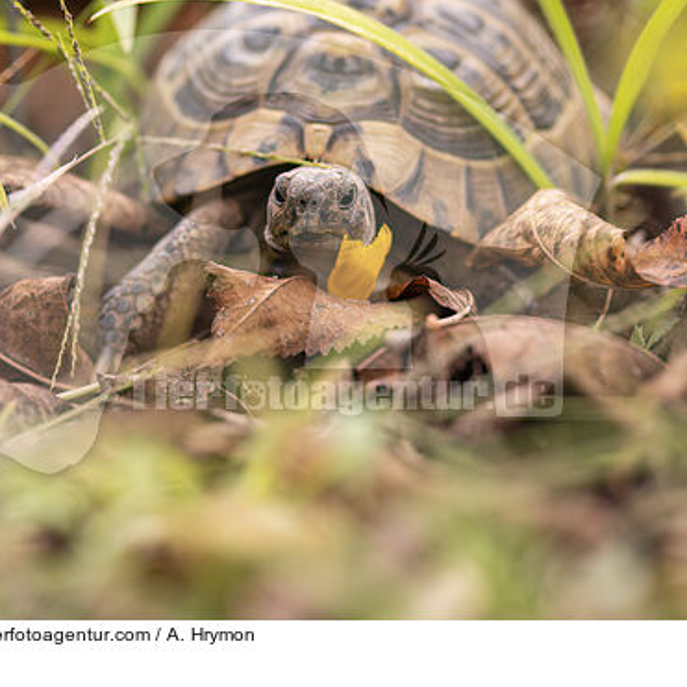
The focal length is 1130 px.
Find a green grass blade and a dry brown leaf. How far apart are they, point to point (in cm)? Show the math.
Green grass blade: pixel (371, 34), depth ≈ 30.7 cm
Dry brown leaf: pixel (610, 245), depth ≈ 27.4 cm
Gap in the image plane ≈ 8.0 cm
Depth gap = 30.7 − 27.4 = 3.3 cm
Total distance = √(gap in the image plane² + depth gap²) = √(8.0² + 3.3²) = 8.7 cm
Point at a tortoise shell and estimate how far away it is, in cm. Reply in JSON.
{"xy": [371, 91], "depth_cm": 35.7}
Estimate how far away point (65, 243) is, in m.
0.331
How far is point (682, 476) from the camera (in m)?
0.197
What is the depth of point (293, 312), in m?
0.269
